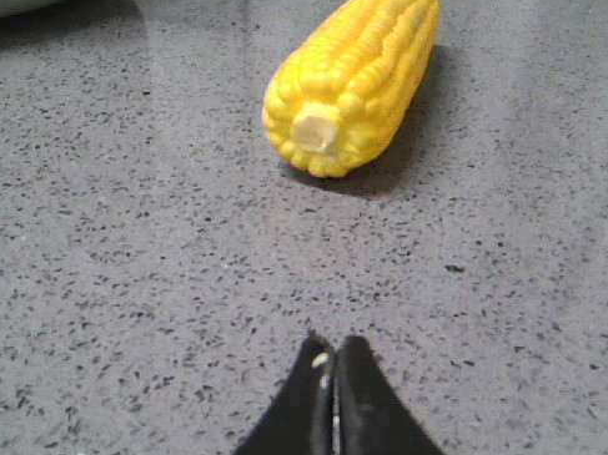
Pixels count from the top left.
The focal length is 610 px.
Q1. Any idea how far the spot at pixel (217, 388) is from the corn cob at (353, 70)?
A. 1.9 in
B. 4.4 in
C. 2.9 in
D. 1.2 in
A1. B

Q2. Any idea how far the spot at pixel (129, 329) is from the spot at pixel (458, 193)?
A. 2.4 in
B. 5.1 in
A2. B

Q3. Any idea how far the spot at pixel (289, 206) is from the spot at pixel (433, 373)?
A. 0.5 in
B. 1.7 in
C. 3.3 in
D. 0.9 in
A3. C

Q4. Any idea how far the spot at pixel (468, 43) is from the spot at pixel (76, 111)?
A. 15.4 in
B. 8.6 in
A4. B

